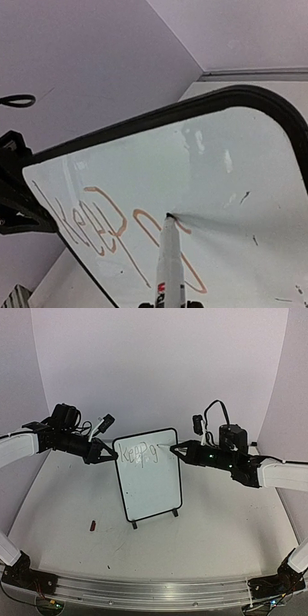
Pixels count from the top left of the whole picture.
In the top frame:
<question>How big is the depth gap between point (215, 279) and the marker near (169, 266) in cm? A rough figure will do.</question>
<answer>5</answer>
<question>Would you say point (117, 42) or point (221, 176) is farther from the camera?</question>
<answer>point (117, 42)</answer>
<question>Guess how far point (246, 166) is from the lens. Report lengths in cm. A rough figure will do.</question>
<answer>11</answer>
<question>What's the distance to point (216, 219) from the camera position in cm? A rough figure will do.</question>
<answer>13</answer>
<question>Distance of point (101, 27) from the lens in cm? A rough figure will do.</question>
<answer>71</answer>
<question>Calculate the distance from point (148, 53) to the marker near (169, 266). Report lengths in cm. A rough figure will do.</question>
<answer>74</answer>
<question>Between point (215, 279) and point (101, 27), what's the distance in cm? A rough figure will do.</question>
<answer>69</answer>
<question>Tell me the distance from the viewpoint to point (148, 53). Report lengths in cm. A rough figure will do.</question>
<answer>78</answer>
